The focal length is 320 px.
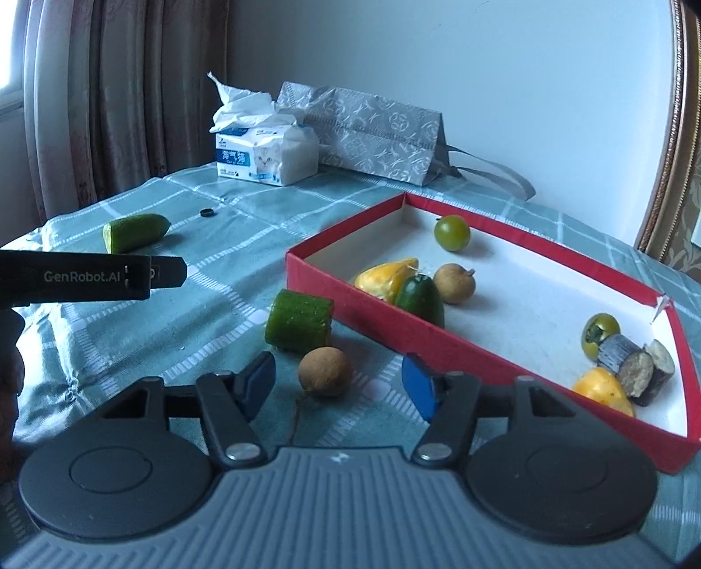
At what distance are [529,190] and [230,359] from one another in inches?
21.02

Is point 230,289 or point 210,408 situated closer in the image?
point 210,408

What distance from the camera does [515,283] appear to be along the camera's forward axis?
26.1cm

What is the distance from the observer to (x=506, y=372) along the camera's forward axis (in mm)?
144

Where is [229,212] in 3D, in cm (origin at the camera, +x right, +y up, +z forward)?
(-12.1, 7.4, 34.7)

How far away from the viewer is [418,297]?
18.3 cm

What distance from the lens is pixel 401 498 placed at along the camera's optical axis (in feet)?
0.15

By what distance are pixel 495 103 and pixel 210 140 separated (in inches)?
35.33

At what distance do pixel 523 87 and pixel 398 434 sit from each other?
0.71m

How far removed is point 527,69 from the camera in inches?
19.58

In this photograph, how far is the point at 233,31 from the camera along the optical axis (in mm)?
840

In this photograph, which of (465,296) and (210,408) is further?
(465,296)

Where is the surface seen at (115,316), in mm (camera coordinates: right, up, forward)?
(-162, -28, 197)

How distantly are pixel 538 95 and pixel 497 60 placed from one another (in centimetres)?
11.5

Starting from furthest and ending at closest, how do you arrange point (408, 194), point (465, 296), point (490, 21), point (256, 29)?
point (256, 29) > point (490, 21) > point (408, 194) > point (465, 296)

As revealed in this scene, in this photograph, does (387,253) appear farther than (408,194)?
No

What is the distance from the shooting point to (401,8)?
57.5cm

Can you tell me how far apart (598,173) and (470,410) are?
72.1cm

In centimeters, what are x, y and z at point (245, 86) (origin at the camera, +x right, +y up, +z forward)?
(-31.2, 64.7, 93.0)

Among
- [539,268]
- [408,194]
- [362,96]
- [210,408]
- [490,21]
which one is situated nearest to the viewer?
[210,408]

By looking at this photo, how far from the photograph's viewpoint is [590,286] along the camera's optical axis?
9.86 inches

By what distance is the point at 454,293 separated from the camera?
0.723ft

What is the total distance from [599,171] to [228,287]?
0.73 m
